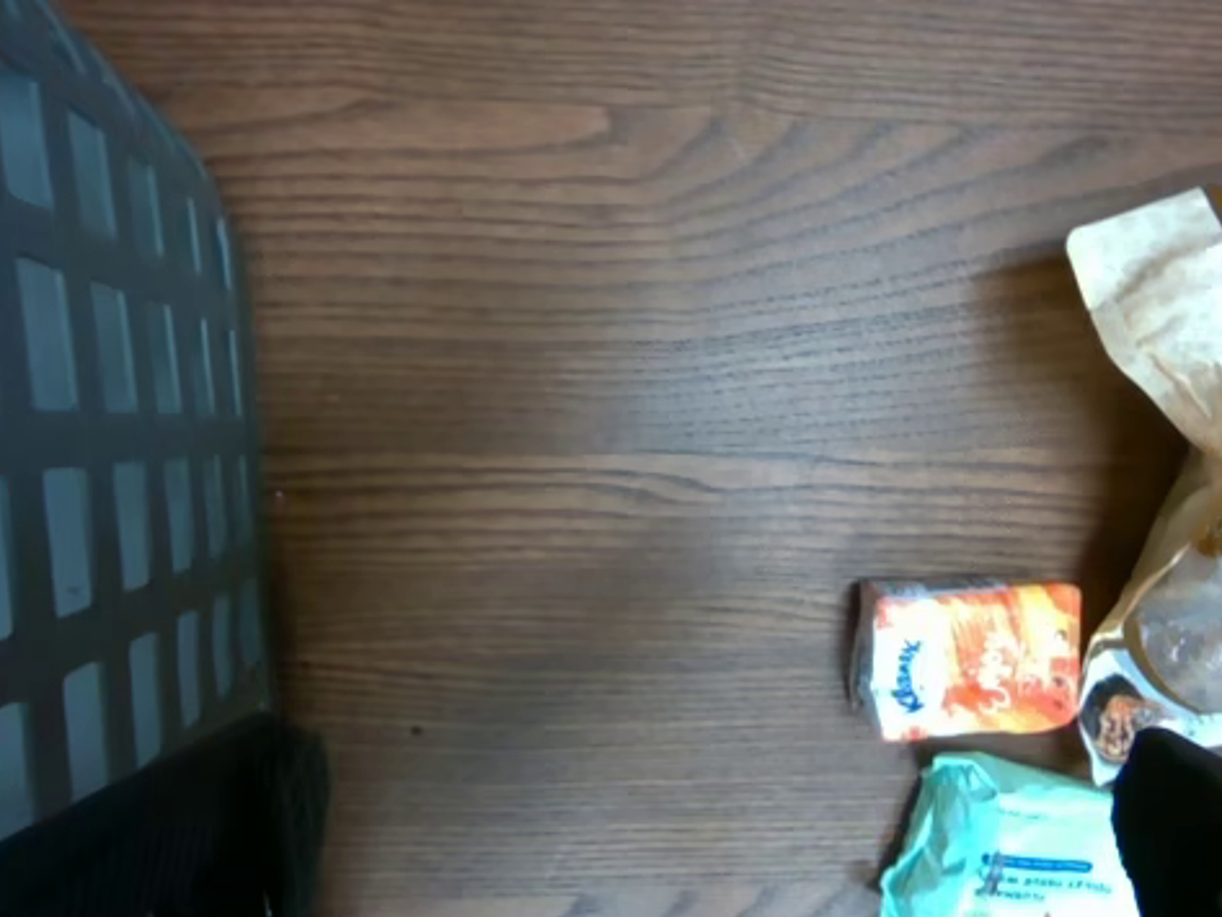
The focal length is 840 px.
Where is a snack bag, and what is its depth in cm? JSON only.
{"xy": [964, 644], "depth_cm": 29.0}
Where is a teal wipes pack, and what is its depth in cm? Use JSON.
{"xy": [1006, 866], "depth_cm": 29.4}
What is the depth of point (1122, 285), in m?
0.262
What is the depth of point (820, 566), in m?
0.311
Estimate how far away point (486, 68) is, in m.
0.291
